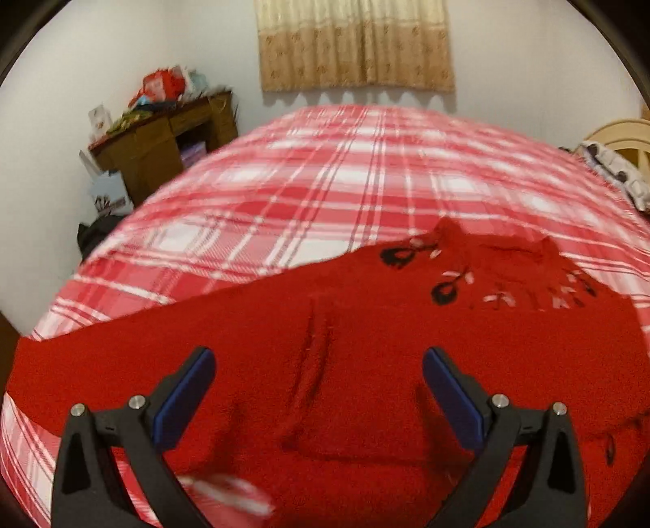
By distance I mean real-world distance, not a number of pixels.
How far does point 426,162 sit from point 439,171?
4.3 centimetres

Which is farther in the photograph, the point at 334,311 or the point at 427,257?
the point at 427,257

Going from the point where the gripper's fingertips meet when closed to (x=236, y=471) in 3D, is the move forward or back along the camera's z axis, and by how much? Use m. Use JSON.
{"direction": "back", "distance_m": 0.028}

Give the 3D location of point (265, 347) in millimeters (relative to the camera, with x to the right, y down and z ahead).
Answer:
(-36, 48, 165)

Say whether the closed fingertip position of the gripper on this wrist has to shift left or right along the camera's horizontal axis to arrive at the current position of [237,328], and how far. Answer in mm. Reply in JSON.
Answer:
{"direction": "left", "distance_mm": 60}

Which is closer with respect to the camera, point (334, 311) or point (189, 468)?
point (189, 468)

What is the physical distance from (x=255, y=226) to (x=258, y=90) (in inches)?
88.34

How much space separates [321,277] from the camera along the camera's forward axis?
21.0cm

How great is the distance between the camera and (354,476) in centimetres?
10.0

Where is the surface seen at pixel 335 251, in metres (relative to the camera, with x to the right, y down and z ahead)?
(0.017, -0.024, 0.237)

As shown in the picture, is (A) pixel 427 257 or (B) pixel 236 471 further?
(A) pixel 427 257

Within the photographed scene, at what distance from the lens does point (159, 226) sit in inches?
11.28

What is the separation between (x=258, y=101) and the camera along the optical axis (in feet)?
5.979

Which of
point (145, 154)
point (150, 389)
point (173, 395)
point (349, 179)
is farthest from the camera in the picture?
point (145, 154)

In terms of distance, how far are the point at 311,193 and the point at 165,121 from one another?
5.326ft

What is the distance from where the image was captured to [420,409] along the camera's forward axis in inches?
4.88

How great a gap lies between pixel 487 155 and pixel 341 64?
170.1 centimetres

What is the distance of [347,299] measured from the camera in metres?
0.190

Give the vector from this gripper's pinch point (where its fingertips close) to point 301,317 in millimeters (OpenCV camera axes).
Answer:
(-12, -5, 50)

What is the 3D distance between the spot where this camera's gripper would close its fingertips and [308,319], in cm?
4.9

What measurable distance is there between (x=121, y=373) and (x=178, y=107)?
73.39 inches

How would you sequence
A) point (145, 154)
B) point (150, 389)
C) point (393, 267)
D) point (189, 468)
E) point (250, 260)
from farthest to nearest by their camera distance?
point (145, 154), point (250, 260), point (393, 267), point (150, 389), point (189, 468)

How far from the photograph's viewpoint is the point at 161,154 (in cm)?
125.4

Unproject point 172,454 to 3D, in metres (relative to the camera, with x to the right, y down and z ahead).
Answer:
(-0.091, 0.112, 0.106)

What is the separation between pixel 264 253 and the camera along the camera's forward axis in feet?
0.800

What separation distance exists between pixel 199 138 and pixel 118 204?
91.1cm

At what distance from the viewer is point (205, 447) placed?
4.41 inches
